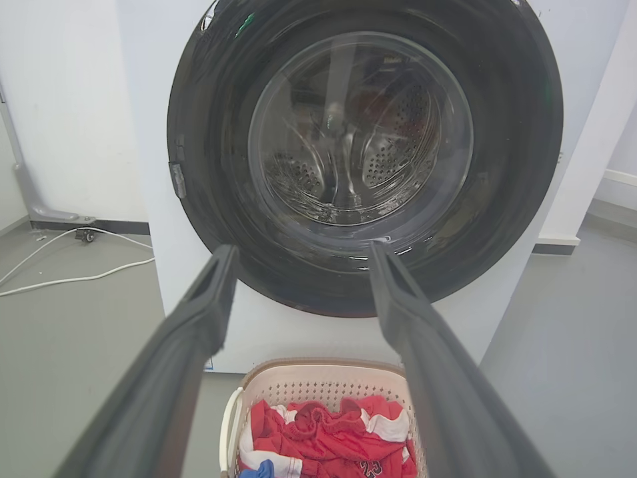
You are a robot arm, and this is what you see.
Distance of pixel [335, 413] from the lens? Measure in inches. 22.3 in
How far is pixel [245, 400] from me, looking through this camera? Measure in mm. 510 mm
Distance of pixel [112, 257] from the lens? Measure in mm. 1045 mm
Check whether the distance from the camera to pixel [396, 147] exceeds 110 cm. No
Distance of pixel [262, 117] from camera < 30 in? Yes
